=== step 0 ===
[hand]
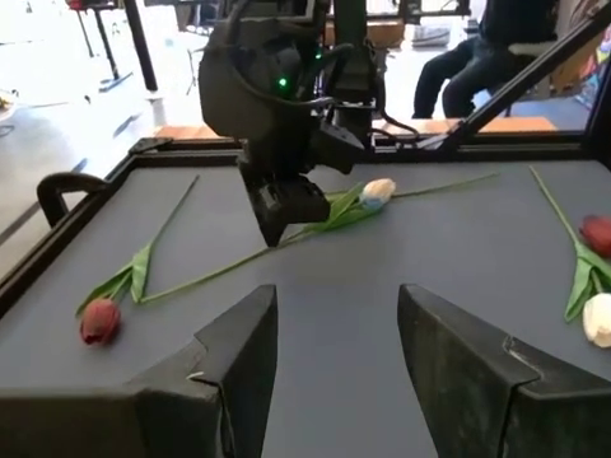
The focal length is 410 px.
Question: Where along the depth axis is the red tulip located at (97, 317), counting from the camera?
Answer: 37.5 cm

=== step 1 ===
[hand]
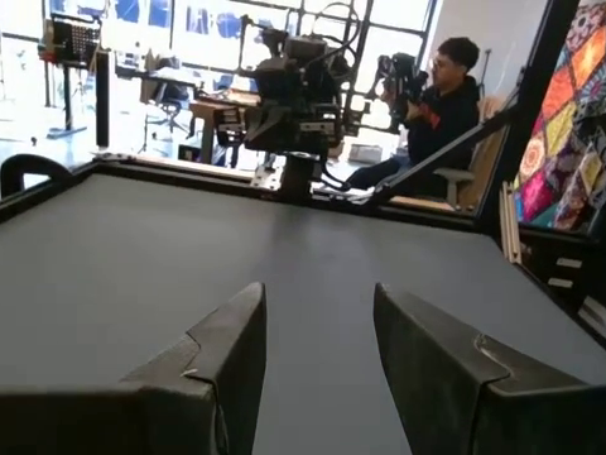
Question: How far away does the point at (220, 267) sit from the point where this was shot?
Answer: 48.8 cm

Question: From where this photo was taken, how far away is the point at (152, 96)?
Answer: 432.2 cm

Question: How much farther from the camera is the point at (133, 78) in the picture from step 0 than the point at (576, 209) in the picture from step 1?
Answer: 178.3 cm

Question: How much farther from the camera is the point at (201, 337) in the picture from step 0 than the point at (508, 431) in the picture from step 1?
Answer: 2.0 cm

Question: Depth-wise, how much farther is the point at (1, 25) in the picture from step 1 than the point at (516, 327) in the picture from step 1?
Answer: 370.8 cm

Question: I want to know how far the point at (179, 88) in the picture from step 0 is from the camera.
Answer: 414.0 cm

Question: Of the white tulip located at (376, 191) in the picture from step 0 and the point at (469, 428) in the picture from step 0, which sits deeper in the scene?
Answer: the white tulip located at (376, 191) in the picture from step 0

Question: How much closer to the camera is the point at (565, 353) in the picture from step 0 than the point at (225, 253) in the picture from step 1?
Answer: 18.0 cm

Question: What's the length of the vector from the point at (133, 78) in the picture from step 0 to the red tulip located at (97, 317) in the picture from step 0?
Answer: 478.0 cm

